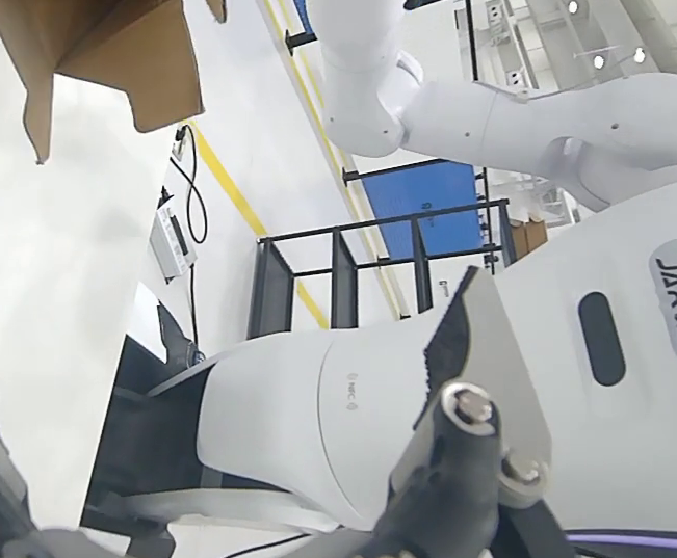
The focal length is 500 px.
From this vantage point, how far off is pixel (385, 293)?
It's roughly 4.2m from the lens.
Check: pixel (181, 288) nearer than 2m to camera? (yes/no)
yes
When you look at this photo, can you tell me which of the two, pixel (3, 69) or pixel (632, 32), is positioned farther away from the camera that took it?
Pixel (632, 32) is further away.
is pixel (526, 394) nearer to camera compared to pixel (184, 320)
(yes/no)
yes
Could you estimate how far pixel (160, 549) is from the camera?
0.8m.
